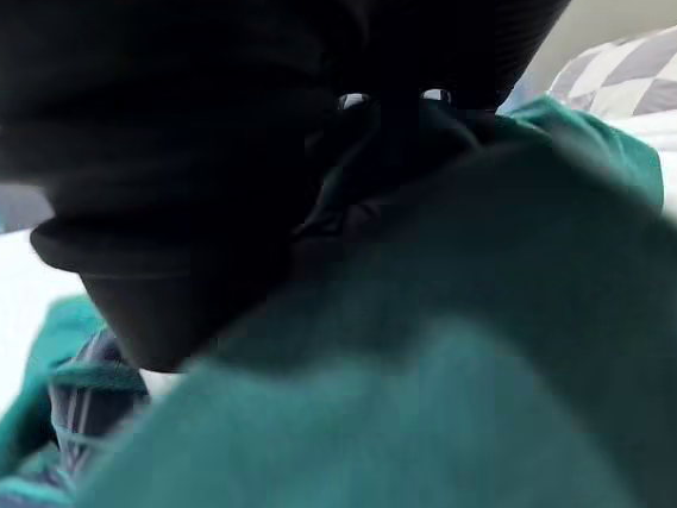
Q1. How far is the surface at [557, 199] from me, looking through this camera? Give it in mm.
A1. 84 mm

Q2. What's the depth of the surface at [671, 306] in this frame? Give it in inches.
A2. 2.9 in

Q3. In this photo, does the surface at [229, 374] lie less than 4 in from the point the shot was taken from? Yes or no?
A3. yes

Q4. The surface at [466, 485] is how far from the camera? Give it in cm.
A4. 4.9 cm

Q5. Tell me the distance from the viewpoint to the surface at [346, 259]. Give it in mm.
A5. 69 mm

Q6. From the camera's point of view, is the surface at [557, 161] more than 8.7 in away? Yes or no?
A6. no

